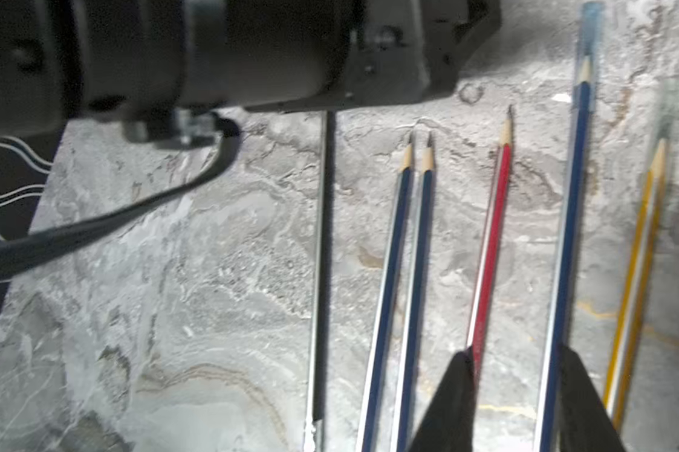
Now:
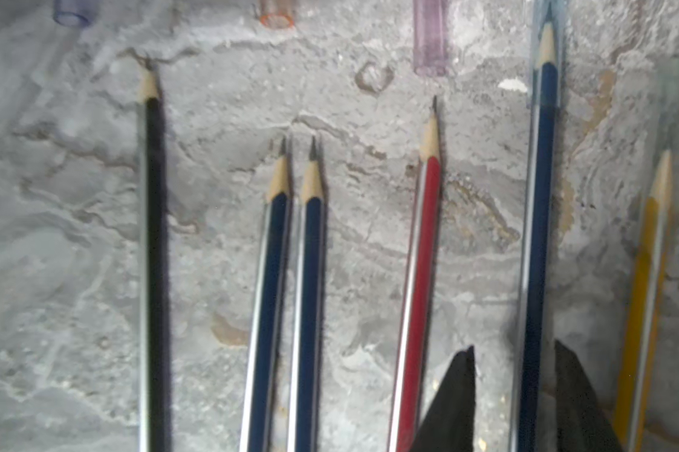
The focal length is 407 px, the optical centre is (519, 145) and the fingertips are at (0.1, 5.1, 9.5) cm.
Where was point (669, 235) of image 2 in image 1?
[661, 198]
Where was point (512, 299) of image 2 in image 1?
[554, 241]
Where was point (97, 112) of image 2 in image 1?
[294, 117]
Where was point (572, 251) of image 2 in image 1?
[596, 208]
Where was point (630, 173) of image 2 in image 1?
[640, 157]
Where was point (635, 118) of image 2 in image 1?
[644, 119]
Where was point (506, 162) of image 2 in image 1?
[555, 149]
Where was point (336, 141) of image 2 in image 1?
[444, 135]
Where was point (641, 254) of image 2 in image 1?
[640, 210]
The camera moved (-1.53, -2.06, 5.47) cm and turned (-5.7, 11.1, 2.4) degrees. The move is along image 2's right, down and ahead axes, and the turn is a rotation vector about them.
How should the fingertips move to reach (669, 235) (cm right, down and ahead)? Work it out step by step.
Match in image 1: (661, 198)
Lens distortion: small
With the camera's turn undone = (661, 198) rotated by (5.7, -11.1, -2.4) degrees = (578, 152)
Disparity in x = 578 - 669 = -91 px
Pixels from centre = 578 - 519 = 59 px
Depth = (focal length * move right - pixels from centre * move ahead) / disparity = (407 * (-1.53) - 59 * 5.47) / (-91) = (-622.71 - 322.73) / (-91) = -945.44 / (-91) = 10.4 cm
Right of the camera = (x - centre x) * depth / focal length = (669 - 519) * 10.4 / 407 = 3.8 cm
Down from the camera = (y - centre y) * depth / focal length = (235 - 145) * 10.4 / 407 = 2.3 cm
Offset = (right, down, depth) - fingertips = (3.8, 2.3, 10.4) - (0.1, 5.1, 9.5) = (3.7, -2.8, 0.9) cm
Is that point where the fingertips would close? no
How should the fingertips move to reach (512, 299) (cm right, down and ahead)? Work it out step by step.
Match in image 1: (554, 241)
Lens distortion: small
With the camera's turn undone = (554, 241) rotated by (5.7, -11.1, -2.4) degrees = (478, 199)
Disparity in y = 199 - 299 = -100 px
Pixels from centre = 199 - 145 = 54 px
Depth = (focal length * move down - pixels from centre * move ahead) / disparity = (407 * (-2.06) - 54 * 5.47) / (-100) = (-838.42 - 295.38) / (-100) = -1133.8 / (-100) = 11.3 cm
Right of the camera ~ -0.2 cm
Down from the camera ~ 4.0 cm
Offset = (right, down, depth) - fingertips = (-0.2, 4.0, 11.3) - (0.1, 5.1, 9.5) = (-0.3, -1.1, 1.8) cm
Is that point where the fingertips would close? no
